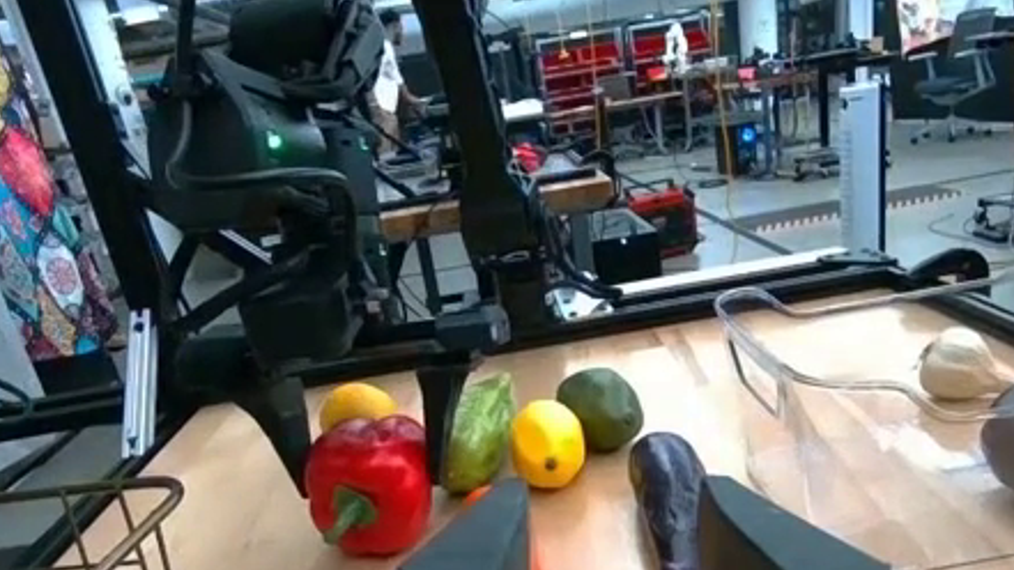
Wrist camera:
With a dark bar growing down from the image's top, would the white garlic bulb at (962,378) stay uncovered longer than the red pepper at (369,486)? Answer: No.
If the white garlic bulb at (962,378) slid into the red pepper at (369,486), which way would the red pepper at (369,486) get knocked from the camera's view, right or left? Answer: Left.
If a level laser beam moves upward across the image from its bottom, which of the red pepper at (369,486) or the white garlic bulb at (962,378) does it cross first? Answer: The red pepper.
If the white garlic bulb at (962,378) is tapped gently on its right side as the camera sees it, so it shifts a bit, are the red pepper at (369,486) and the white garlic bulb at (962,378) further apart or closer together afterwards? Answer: Closer together.
